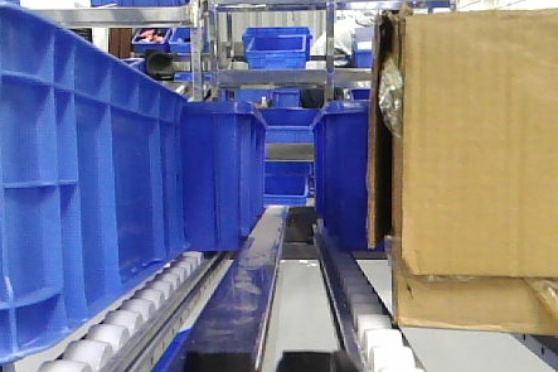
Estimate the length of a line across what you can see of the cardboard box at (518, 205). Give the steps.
Real size ≈ 18.7 cm
Edge pixels: (518, 10), (518, 332)
Size in the image = 332 - 10 = 322 px
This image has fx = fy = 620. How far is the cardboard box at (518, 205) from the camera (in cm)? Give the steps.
Depth = focal length · real size / size in the image = 620 · 18.7 / 322 = 36.0 cm
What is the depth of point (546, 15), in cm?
35.6
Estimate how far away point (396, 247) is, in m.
0.388
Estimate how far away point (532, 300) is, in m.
0.368
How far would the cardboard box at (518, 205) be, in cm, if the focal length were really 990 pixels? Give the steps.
Depth = focal length · real size / size in the image = 990 · 18.7 / 322 = 57.5 cm
